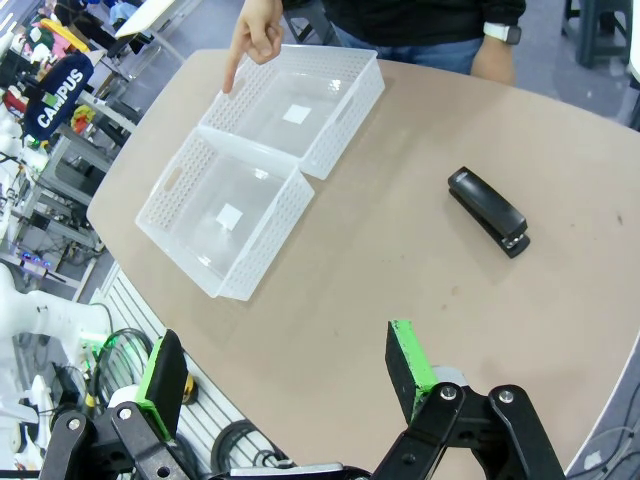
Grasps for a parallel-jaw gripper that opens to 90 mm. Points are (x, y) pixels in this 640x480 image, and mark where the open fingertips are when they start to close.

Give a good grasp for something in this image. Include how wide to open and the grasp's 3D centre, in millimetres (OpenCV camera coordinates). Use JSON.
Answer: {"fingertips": [[478, 237], [495, 184]], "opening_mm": 70, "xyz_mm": [191, -43, 385]}

